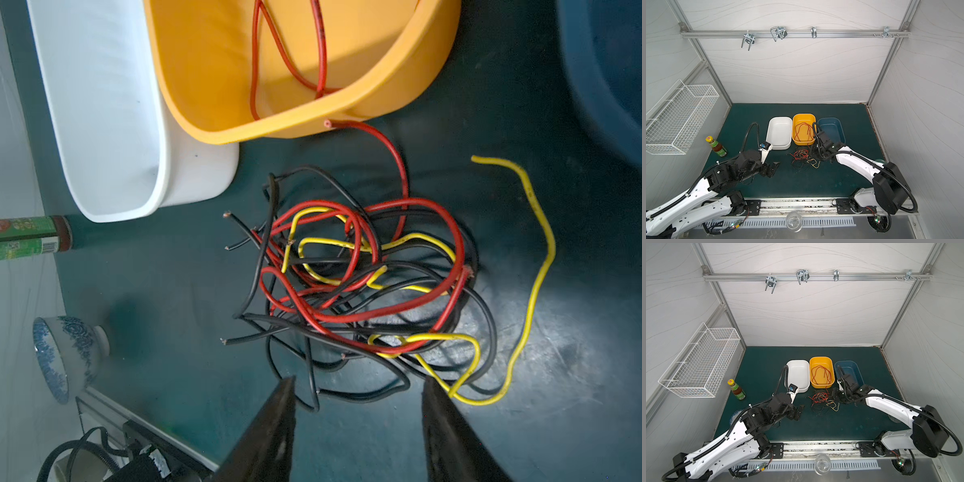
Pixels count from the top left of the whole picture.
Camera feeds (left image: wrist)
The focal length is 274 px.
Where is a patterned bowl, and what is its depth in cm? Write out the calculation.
Pixel: (64, 355)
Opposite edges: (61, 316), (85, 388)
Size in the image = sqrt((85 - 61)**2 + (388 - 316)**2) = 76 px
True size ~ 9.8 cm
Depth = focal length * true size / size in the image = 274 * 9.8 / 76 = 35.3 cm
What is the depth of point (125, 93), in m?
0.268
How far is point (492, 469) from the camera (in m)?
0.060
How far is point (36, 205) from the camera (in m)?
0.478
